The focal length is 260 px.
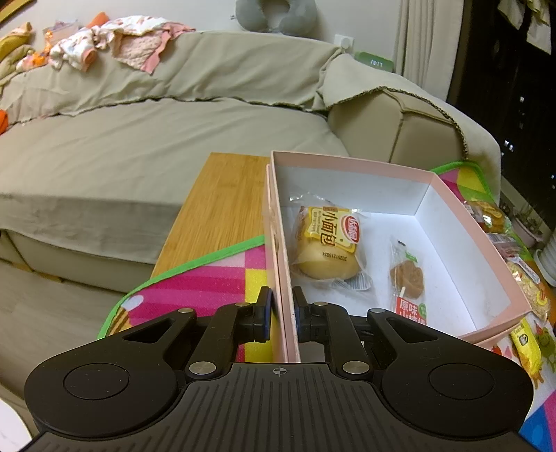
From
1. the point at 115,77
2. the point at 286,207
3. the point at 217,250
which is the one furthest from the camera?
the point at 115,77

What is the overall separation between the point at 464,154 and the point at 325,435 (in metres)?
0.486

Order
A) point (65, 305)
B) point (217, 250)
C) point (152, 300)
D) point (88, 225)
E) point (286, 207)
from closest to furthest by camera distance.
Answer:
point (152, 300) < point (217, 250) < point (286, 207) < point (88, 225) < point (65, 305)

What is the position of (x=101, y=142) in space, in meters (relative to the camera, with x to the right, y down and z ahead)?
(-0.445, -0.219, 0.517)

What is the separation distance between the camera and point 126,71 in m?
0.732

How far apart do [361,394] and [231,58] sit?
973 millimetres

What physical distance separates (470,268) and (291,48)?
0.884 m

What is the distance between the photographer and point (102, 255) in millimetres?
501

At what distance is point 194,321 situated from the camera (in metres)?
0.086

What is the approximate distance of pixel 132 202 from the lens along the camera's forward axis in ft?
1.371

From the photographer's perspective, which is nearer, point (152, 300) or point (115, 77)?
point (152, 300)

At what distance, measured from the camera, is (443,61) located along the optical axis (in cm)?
53.9

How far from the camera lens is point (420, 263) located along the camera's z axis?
22.8cm

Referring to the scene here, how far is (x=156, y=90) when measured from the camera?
0.796 m

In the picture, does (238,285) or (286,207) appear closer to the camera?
(238,285)

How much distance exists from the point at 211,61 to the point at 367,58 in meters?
0.564

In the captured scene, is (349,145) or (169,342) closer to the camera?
(169,342)

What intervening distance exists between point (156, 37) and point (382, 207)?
95.0 centimetres

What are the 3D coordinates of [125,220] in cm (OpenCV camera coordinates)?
(-29.6, -1.8, 44.1)

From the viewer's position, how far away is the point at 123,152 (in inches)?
19.40

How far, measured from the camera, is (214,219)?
26.3 cm

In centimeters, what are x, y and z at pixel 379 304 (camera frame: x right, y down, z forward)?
(8.2, 6.1, 19.3)

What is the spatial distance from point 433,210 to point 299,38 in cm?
82.8
